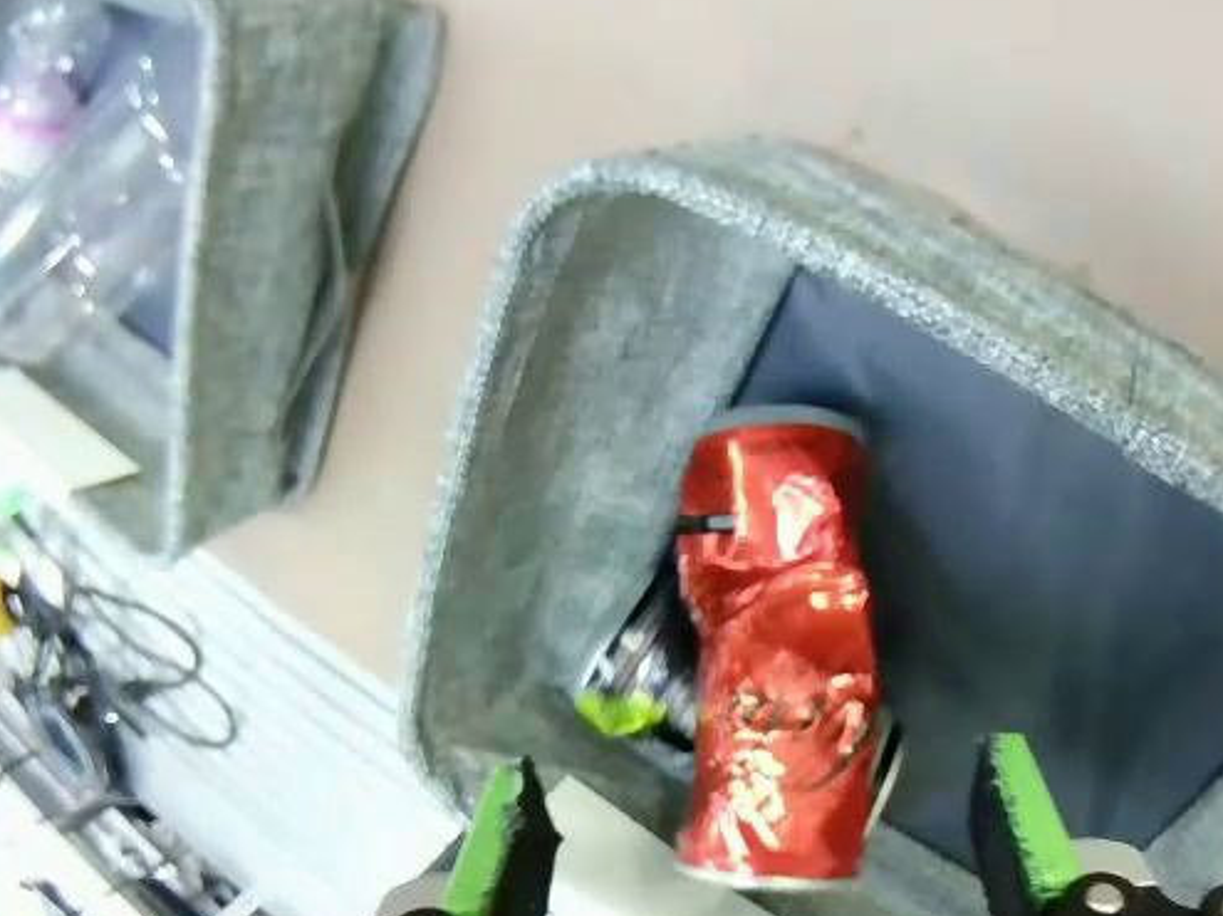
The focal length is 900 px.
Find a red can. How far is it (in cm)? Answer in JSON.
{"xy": [773, 481], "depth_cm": 23.2}
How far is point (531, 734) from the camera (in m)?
0.324
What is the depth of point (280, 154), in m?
0.234
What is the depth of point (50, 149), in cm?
33.2
